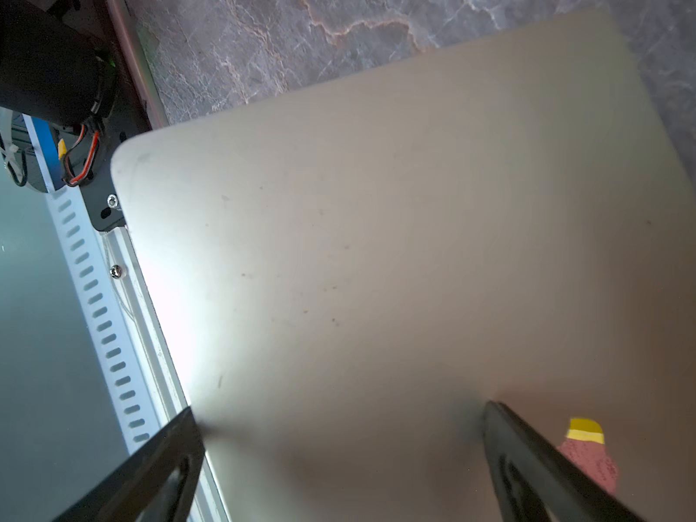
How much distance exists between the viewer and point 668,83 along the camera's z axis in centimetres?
14.1

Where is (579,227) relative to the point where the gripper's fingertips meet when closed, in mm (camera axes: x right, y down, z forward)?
(82, -60, 7)

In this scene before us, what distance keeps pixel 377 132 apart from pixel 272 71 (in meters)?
0.133

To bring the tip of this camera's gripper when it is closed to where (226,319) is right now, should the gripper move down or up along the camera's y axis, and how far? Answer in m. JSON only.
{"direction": "up", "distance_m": 0.033}

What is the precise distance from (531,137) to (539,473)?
9.4 centimetres

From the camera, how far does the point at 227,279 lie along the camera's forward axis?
0.284 ft

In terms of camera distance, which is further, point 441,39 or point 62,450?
point 62,450

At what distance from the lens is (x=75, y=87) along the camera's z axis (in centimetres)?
18.6

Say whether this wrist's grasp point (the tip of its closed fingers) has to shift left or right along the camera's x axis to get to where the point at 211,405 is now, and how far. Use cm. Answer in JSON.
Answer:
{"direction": "left", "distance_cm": 3.7}

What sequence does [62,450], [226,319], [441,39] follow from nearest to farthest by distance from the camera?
[226,319] → [441,39] → [62,450]

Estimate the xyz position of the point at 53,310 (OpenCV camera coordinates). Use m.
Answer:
(-0.254, 0.040, 0.244)

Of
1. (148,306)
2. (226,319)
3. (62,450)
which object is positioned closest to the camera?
(226,319)

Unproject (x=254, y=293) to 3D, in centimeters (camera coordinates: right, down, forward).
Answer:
(-2.8, 0.9, 8.7)

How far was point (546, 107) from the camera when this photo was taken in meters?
0.105

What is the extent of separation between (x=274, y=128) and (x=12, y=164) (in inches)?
12.03

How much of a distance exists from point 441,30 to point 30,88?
0.802 ft

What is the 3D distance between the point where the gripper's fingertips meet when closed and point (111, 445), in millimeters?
256

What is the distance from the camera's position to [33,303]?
0.249m

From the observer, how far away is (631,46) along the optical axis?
143 mm

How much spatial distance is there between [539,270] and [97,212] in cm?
28.3

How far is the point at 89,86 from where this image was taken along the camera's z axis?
0.631ft

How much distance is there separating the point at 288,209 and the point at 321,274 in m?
0.021

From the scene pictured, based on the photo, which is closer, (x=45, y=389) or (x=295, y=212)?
(x=295, y=212)

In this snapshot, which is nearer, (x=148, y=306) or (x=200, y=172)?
(x=200, y=172)

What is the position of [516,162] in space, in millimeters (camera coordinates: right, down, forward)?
(57, -31, 100)

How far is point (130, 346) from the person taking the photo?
226mm

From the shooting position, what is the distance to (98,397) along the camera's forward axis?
23.7cm
